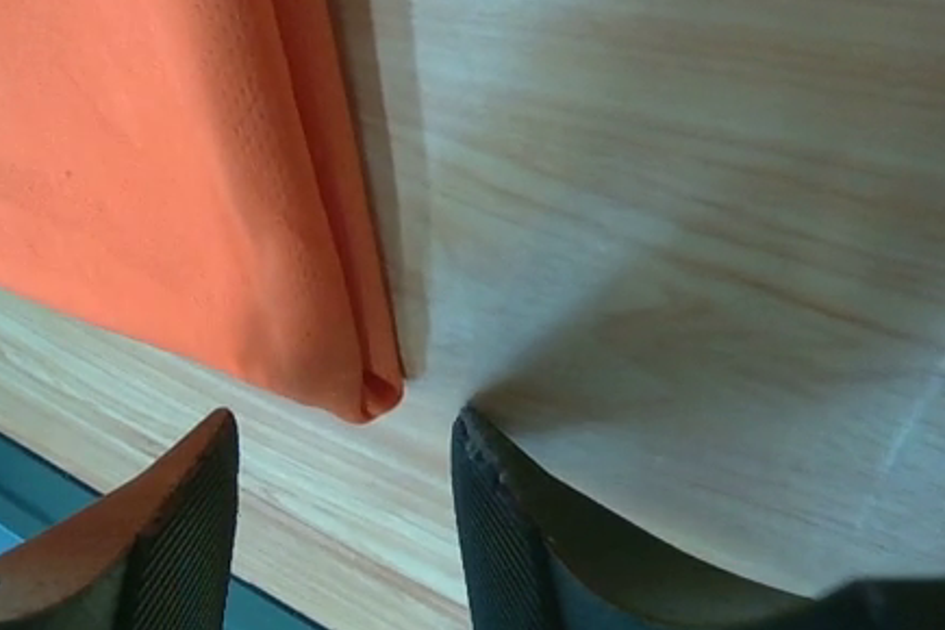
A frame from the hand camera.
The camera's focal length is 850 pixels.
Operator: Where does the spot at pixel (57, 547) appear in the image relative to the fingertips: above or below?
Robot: Below.
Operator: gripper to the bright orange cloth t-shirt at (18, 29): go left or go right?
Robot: Left.
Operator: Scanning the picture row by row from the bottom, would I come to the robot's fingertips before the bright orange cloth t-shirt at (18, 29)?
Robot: Yes.
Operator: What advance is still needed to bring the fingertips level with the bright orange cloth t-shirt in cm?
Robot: ~3.1 cm.
